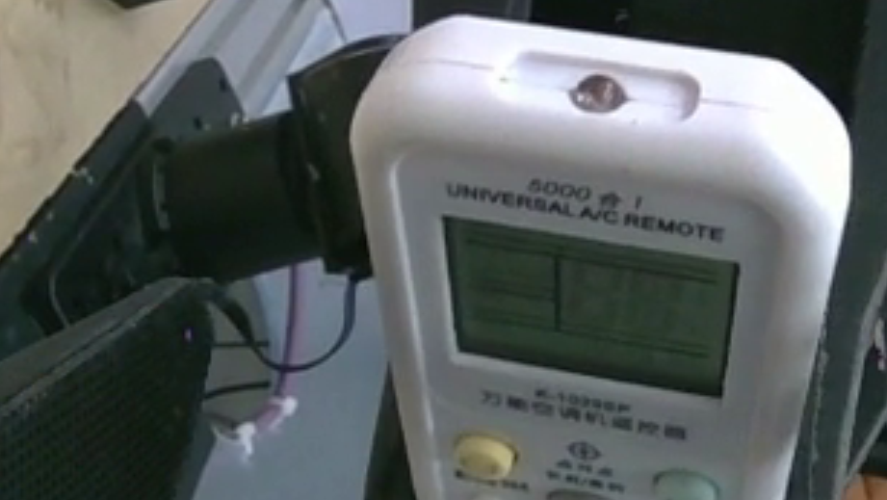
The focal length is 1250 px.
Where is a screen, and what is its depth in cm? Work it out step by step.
Location: (587, 307)
Opposite edges: (451, 284), (728, 330)
Apparent size = sqrt((728 - 451)^2 + (330 - 284)^2) = 281 px
True size ≈ 2.8 cm
Distance from the camera = focal length * true size / apparent size = 1250 * 2.8 / 281 = 12.5 cm
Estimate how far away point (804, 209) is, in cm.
11.2
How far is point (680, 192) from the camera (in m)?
0.11
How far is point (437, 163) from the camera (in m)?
0.12
